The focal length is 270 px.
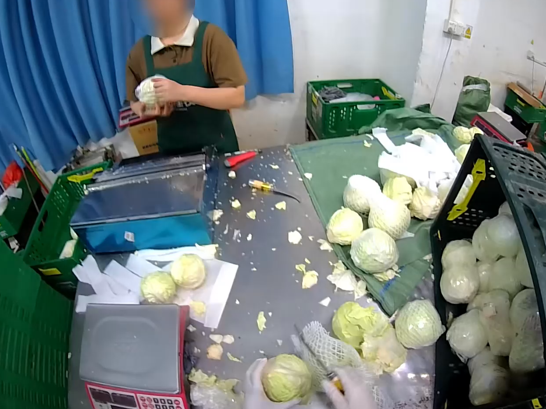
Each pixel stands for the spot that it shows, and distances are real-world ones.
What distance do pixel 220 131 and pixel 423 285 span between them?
93.0 cm

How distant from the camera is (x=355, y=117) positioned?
1568 millimetres

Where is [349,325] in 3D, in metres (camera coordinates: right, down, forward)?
(0.185, 0.301, 0.604)

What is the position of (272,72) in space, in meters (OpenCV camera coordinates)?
(-0.015, -0.830, 1.553)

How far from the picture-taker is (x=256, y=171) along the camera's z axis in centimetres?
103.6

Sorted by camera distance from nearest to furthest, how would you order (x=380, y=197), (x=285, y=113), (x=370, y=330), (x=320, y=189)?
(x=370, y=330)
(x=380, y=197)
(x=320, y=189)
(x=285, y=113)

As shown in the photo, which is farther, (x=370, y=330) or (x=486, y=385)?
(x=370, y=330)

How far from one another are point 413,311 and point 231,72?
916mm

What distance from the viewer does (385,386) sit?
1.602ft

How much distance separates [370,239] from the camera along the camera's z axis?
0.65 m

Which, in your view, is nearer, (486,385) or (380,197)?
(486,385)

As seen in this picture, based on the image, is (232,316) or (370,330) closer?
(370,330)

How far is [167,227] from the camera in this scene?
0.79 meters

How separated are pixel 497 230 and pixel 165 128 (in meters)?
1.17

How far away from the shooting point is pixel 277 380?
435 millimetres

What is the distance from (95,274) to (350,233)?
812 mm

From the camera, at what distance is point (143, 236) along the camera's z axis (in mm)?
792

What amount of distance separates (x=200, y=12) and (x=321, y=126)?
1016 millimetres

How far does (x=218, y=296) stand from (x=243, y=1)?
1498 millimetres

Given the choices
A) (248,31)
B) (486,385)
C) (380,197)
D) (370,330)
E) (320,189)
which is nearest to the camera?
(486,385)

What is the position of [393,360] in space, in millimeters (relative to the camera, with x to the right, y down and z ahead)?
(283, 381, 527)

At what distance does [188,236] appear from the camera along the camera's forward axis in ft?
2.64

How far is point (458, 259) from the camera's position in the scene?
2.038 ft
